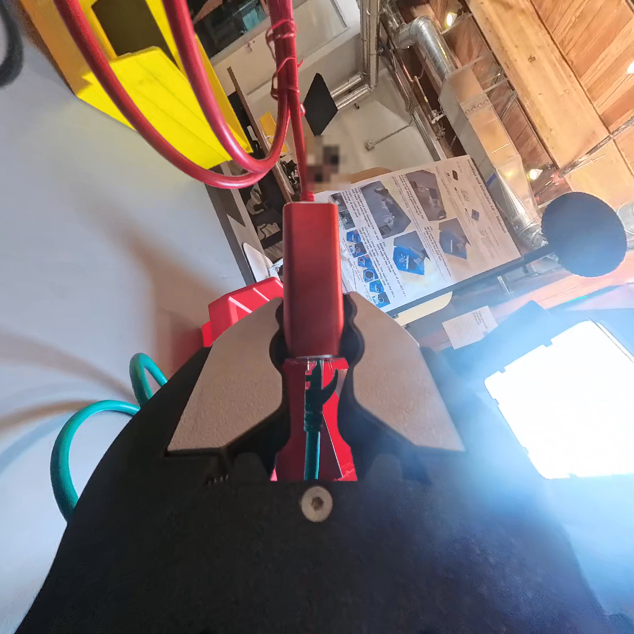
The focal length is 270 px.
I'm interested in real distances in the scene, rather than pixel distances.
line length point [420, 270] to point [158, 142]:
547 mm
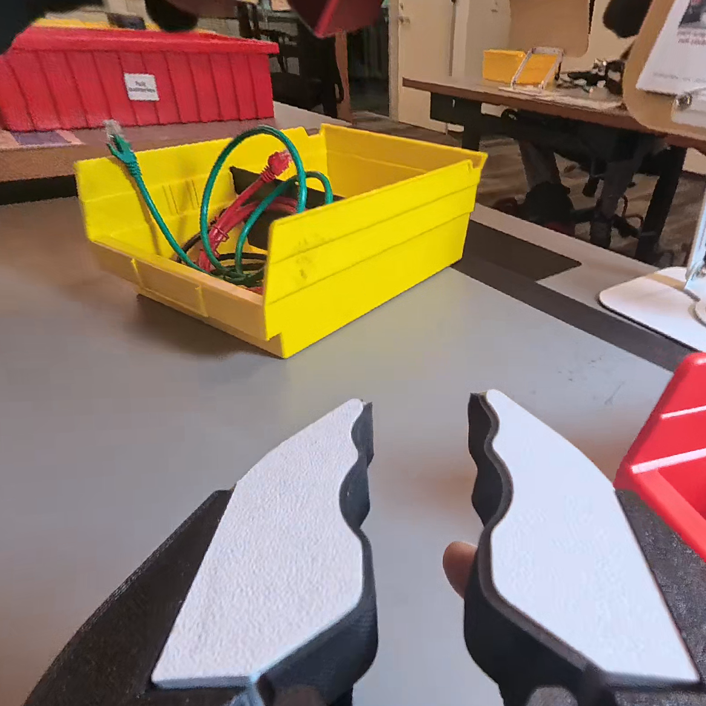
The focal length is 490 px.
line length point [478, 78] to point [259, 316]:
2397 mm
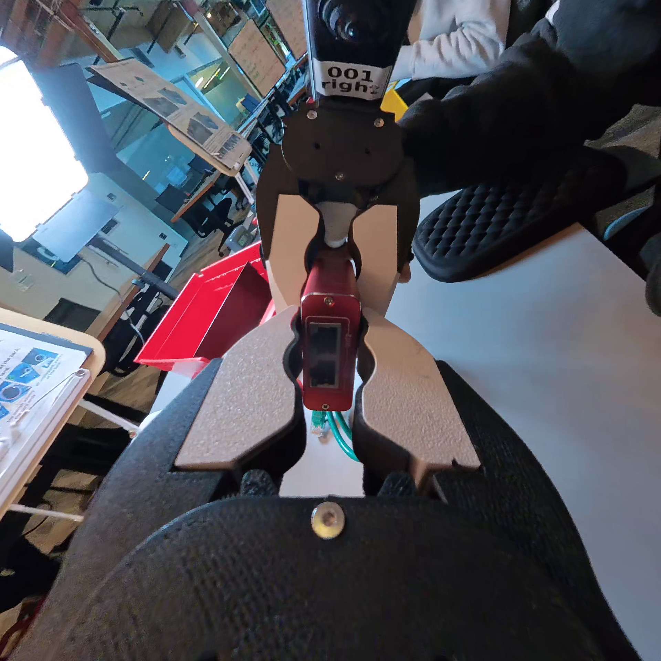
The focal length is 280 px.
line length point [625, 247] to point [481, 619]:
296 mm
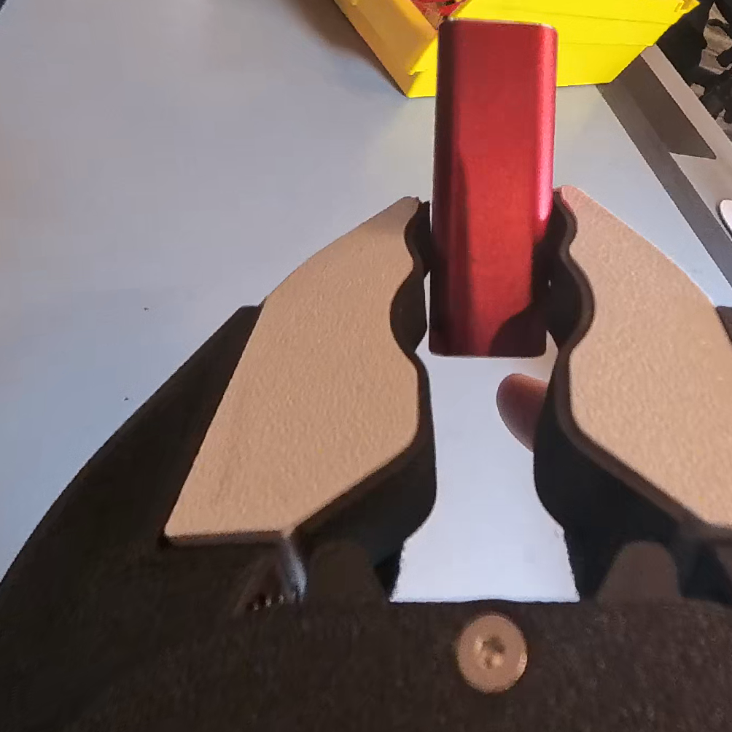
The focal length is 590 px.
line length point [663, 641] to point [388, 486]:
33 mm
